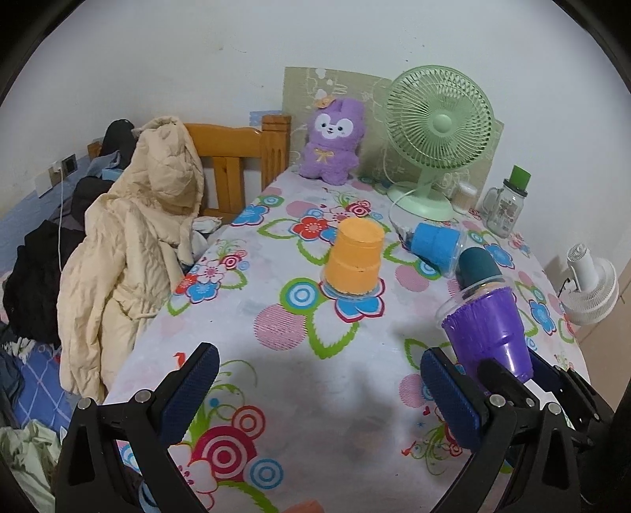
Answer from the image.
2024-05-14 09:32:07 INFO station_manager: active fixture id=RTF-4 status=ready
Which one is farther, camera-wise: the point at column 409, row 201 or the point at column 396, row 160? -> point at column 396, row 160
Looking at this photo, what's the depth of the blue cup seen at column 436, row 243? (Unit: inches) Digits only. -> 12.9
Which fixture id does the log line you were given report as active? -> The active fixture id is RTF-4.
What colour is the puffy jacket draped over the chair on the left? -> The puffy jacket is cream.
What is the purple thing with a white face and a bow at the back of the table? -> It is a plush toy.
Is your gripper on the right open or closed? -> Closed around a cup
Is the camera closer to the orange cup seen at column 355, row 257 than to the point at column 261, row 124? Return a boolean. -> True
